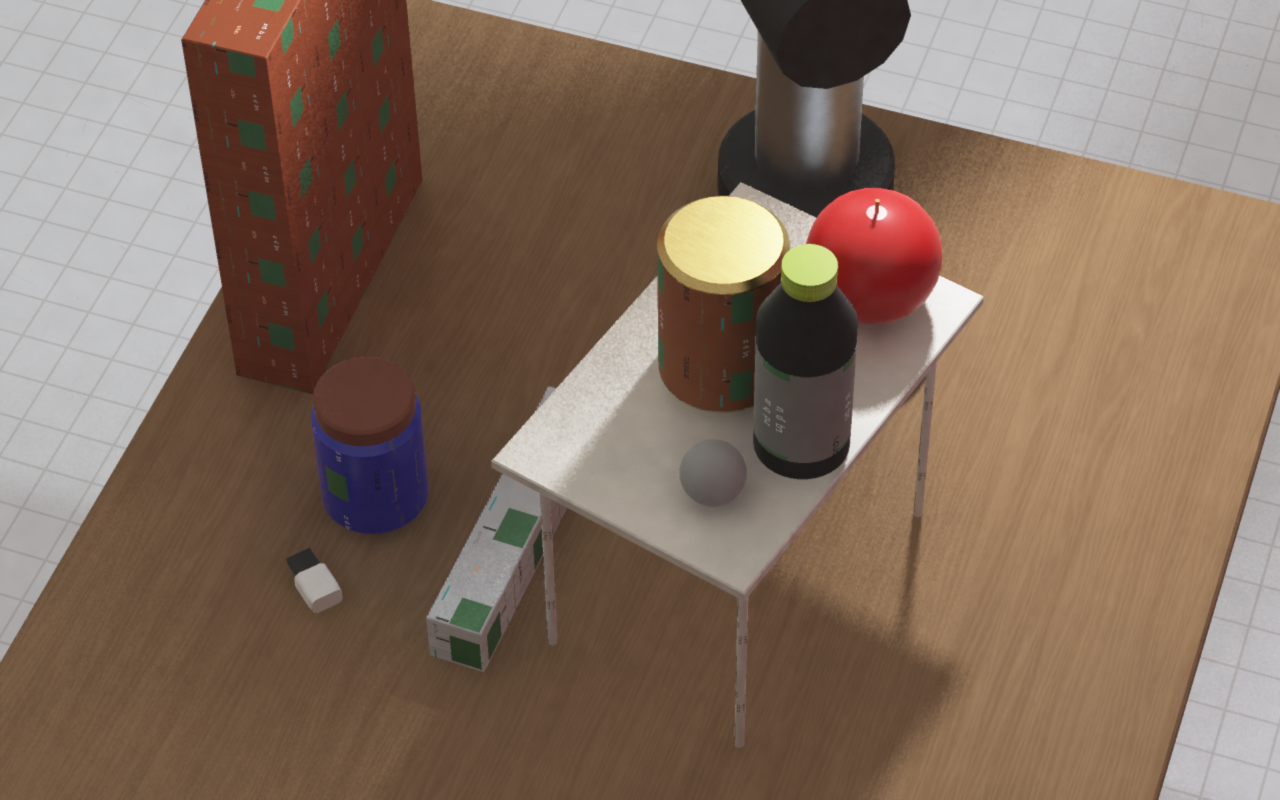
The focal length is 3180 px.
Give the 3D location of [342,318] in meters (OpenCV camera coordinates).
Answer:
(-0.198, -0.054, 2.122)

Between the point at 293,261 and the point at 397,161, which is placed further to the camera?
the point at 397,161

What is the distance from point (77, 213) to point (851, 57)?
1417 millimetres

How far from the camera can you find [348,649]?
1967mm

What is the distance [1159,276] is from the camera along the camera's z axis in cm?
215.9

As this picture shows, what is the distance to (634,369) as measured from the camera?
1855mm

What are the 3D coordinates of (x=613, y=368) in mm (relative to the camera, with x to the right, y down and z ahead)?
(-15, -18, 1856)

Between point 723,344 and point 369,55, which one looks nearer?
point 723,344

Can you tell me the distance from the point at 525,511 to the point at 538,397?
13.3cm

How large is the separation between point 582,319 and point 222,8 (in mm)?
370

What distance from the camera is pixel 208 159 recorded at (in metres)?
1.951

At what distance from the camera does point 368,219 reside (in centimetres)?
212.5

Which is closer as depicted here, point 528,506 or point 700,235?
point 700,235

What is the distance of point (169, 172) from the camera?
3311mm

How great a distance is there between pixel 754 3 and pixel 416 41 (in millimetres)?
358

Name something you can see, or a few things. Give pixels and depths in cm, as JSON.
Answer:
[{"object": "can", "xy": [715, 298], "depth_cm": 175.3}, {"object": "ball", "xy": [713, 472], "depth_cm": 176.2}]

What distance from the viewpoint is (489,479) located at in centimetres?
205.2

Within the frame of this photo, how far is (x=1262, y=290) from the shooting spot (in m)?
2.150
